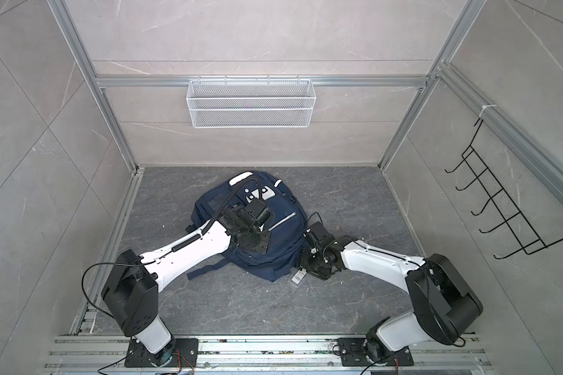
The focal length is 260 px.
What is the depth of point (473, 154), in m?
0.78
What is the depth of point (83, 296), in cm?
46.3
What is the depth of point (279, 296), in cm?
85.4
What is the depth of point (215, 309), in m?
0.83
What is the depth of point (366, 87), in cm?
97.1
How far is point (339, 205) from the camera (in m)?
1.09
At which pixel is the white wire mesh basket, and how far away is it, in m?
(208, 108), 0.956 m
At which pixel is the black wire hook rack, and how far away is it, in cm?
(530, 242), 59.1 cm
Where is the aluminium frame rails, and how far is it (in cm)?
(446, 75), 84.2 cm
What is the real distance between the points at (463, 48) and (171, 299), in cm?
124.1
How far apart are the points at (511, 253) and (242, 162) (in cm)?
95.0
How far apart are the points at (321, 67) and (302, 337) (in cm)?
89.3
